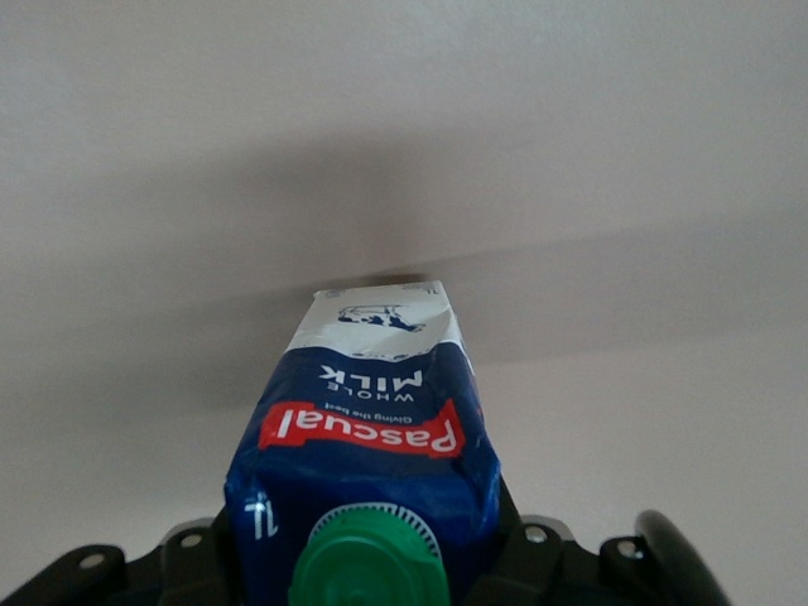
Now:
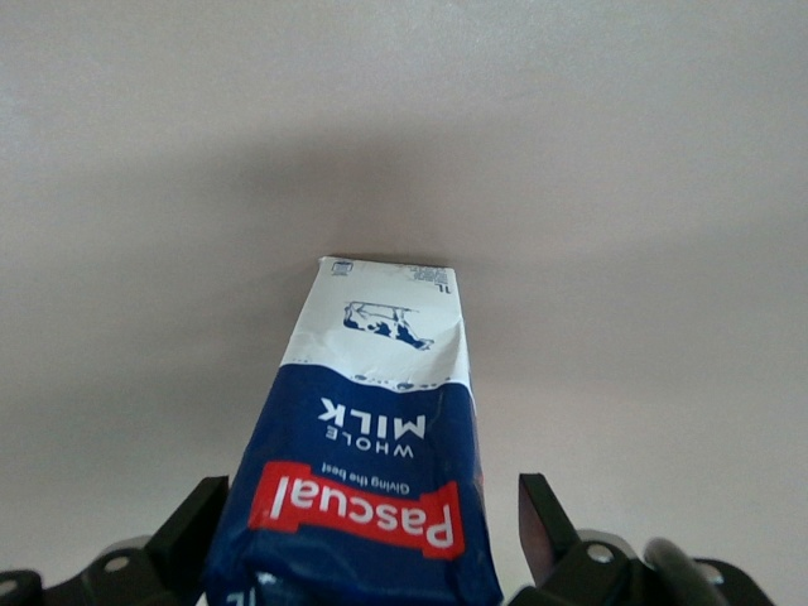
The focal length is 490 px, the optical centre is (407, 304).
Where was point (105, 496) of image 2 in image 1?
[150, 490]
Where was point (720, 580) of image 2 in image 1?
on the gripper
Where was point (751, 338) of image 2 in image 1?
[721, 350]
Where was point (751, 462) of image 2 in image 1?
[725, 459]
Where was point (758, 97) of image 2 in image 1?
[719, 151]
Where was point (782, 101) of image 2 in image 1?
[739, 154]
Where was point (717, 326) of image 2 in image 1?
[692, 340]
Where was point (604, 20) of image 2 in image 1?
[592, 89]
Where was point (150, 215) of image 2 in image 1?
[206, 244]
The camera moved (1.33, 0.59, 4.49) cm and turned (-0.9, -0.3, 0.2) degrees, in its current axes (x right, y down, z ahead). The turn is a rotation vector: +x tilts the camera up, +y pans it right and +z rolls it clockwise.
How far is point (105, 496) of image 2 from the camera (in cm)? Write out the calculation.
In image 1: (150, 490)
Lens distortion: small
With the camera's turn undone = (150, 490) rotated by (0.9, 0.3, -0.2) degrees = (155, 482)
Shift in x = 155 - 105 = 50 px
Pixels from centre = 155 - 407 = -252 px
Depth = (focal length * move right - pixels from centre * move ahead) / shift = (490 * 1.33 - (-252) * 4.49) / 50 = (651.7 - (-1131.48)) / 50 = 1783.18 / 50 = 35.7 cm
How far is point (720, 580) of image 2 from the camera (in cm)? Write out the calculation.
In image 1: it moves with the camera, so can't triangulate
Depth by eye: about 9.2 cm
